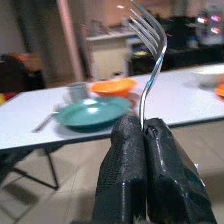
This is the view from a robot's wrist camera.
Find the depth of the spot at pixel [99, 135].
47.6 cm
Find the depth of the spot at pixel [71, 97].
68.5 cm
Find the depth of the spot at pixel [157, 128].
7.8 cm
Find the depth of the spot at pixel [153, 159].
6.4 cm
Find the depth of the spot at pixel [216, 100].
56.2 cm
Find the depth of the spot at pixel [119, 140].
7.1 cm
